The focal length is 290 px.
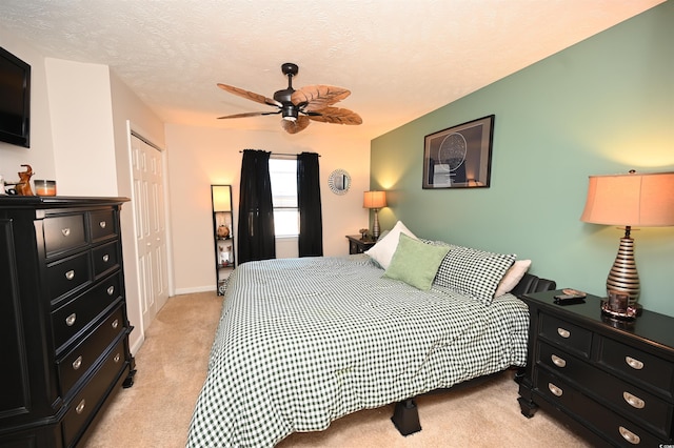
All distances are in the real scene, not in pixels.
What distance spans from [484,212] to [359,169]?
2.50m

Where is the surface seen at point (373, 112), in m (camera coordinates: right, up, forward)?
(0.42, 1.30, 3.33)

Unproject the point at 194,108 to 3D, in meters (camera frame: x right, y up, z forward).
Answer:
(-1.62, 1.31, 3.25)

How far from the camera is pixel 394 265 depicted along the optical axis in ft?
8.36

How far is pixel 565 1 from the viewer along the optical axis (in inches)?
58.1

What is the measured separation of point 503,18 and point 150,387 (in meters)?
3.33

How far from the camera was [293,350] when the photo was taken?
1454 millimetres

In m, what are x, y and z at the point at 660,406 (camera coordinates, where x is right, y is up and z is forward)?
(1.41, -0.79, 1.25)

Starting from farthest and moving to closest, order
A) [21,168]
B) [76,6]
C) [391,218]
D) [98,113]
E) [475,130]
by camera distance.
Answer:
1. [391,218]
2. [475,130]
3. [98,113]
4. [21,168]
5. [76,6]

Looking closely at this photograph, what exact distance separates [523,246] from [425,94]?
1.64 meters

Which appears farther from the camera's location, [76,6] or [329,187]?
[329,187]

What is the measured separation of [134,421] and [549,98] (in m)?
3.55

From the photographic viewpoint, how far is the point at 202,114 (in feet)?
11.3

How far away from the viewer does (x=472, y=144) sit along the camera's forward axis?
2721 mm

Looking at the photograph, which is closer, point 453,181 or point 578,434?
point 578,434

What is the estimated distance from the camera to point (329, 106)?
7.29 feet

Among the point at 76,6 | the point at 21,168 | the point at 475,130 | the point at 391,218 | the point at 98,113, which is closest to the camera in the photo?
the point at 76,6

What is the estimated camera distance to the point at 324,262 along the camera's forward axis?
313 cm

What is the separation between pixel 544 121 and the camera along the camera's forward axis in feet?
6.97

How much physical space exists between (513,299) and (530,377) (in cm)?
50

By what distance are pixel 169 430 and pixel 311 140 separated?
379cm

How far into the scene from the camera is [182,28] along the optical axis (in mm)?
1724

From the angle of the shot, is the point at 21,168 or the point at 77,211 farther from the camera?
the point at 21,168
